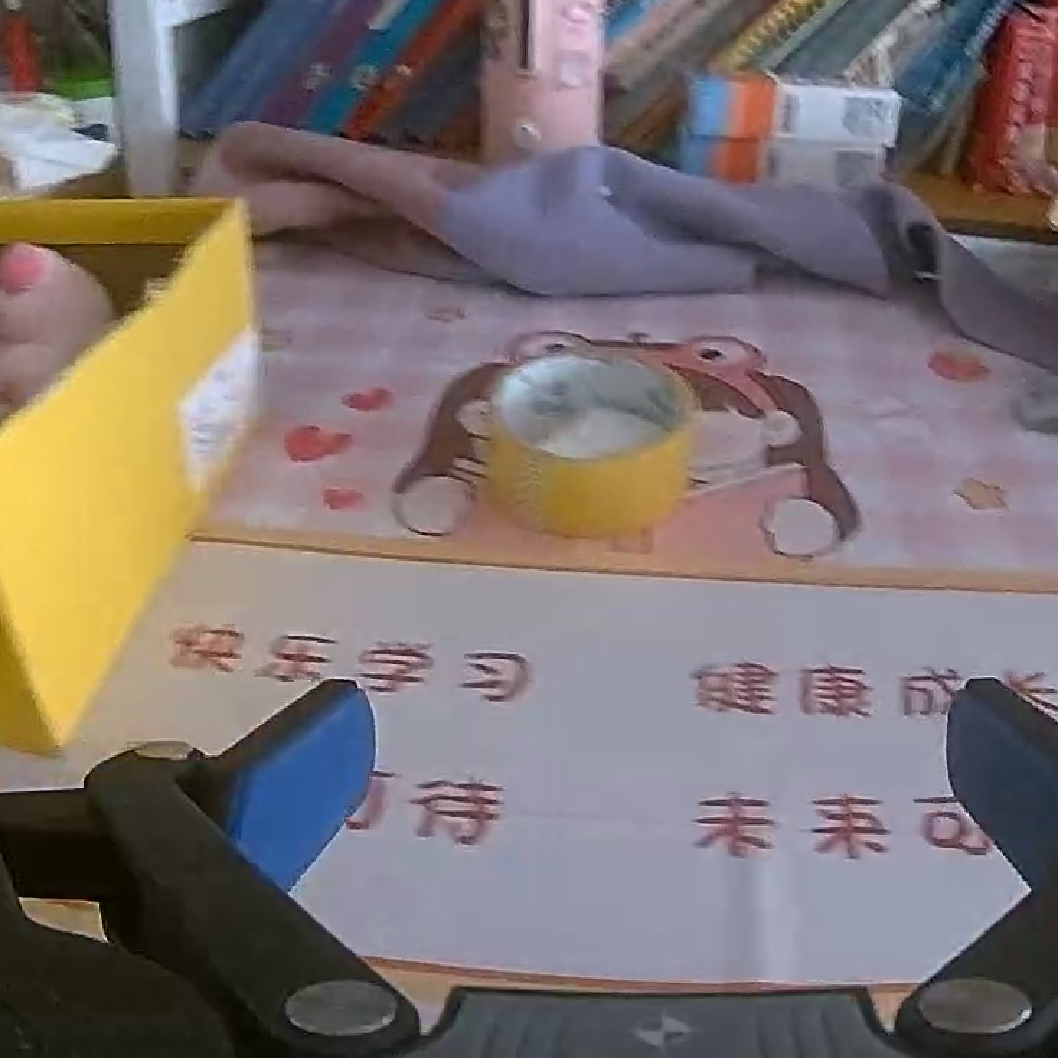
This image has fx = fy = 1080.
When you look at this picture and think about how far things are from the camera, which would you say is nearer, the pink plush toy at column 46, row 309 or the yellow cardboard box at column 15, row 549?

The yellow cardboard box.

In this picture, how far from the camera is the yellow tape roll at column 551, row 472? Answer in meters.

0.430 meters.

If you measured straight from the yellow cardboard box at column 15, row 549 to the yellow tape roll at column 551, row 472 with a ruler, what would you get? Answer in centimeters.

21.1 centimeters.

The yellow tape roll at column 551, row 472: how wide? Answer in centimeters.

8.2 centimeters.

